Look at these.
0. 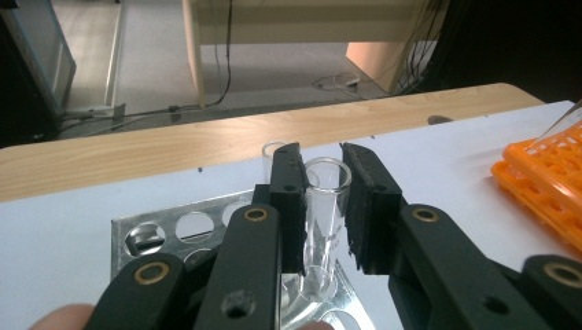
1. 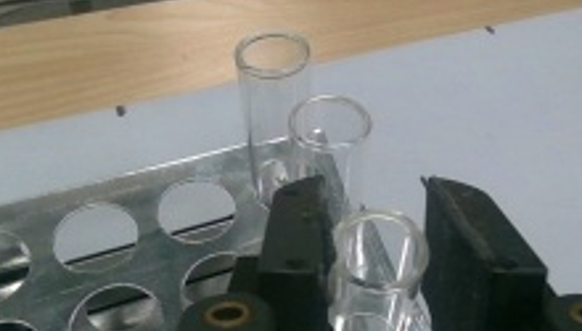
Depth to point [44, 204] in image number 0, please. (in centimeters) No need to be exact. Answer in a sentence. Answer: Point [44, 204] in image number 0 lies at roughly 24 cm from the camera.
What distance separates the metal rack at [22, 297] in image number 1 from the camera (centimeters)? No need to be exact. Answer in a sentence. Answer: From the lens, the metal rack at [22, 297] in image number 1 is about 12 cm away.
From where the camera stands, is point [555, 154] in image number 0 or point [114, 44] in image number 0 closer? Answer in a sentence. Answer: From the camera's viewpoint, the closer of point [555, 154] in image number 0 and point [114, 44] in image number 0 is point [555, 154] in image number 0.
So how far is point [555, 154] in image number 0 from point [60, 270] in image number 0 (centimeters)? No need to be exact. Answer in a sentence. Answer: Going straight from point [555, 154] in image number 0 to point [60, 270] in image number 0 covers 43 cm.
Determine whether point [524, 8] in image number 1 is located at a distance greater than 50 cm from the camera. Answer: No
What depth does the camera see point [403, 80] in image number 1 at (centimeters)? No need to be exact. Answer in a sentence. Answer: Measured from the camera, point [403, 80] in image number 1 is 29 cm away.
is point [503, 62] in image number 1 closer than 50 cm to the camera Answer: Yes
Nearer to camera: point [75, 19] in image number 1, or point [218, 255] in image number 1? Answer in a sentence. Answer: When point [75, 19] in image number 1 and point [218, 255] in image number 1 are compared by distance to the camera, the closer is point [218, 255] in image number 1.
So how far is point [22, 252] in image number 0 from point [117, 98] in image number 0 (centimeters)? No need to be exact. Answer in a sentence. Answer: The real-world distance between point [22, 252] in image number 0 and point [117, 98] in image number 0 is approximately 157 cm.
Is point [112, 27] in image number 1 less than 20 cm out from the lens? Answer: No
